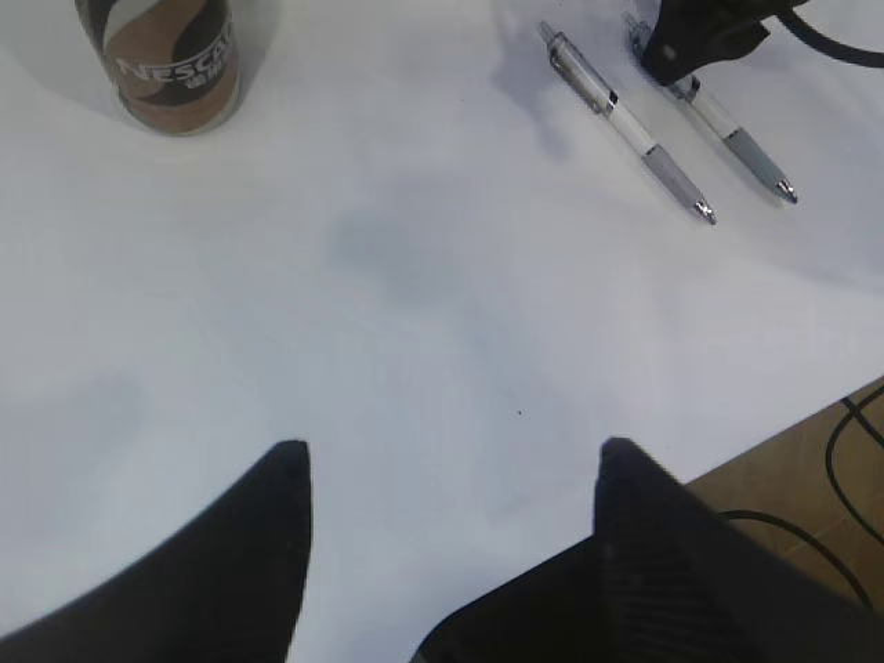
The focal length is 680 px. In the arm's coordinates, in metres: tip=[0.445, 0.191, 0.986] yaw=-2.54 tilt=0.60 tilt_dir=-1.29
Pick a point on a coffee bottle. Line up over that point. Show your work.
Coffee bottle: pixel (171, 62)
Going straight down, the gripper lands at: (352, 462)
Error right in the image ≈ -0.082 m
Error up in the image ≈ 0.156 m
Image right, in the arm's axes = (cos(yaw), sin(yaw)) = (cos(-2.54), sin(-2.54)) = (-0.824, -0.566)
Image up, in the arm's axes = (-sin(yaw), cos(yaw)) = (0.566, -0.824)
Move = error right · image right + error up · image up = -0.082 · (-0.824, -0.566) + 0.156 · (0.566, -0.824) = (0.156, -0.082) m
Target = tip + move = (0.445, 0.191) + (0.156, -0.082) = (0.601, 0.109) m
Distance to move = √(0.156² + (-0.082)²) = 0.176 m
Lined up before moving (within 0.02 m)? 0.176 ≥ 0.02, so no
